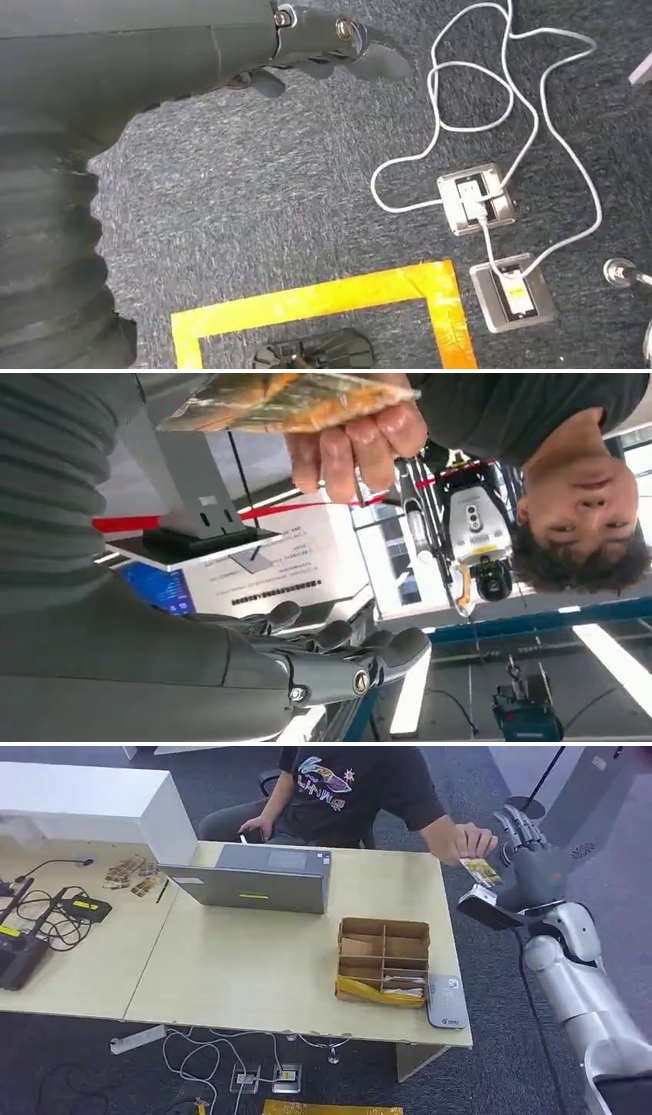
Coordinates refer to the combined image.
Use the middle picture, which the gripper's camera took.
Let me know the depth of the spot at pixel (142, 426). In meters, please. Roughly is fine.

1.05 m

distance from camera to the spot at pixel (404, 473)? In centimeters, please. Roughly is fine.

187 cm

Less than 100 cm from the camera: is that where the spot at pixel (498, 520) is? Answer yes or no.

no

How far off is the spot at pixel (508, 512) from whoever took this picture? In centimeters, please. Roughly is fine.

164 cm

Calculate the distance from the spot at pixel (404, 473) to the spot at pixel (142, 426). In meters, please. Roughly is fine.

1.32 m

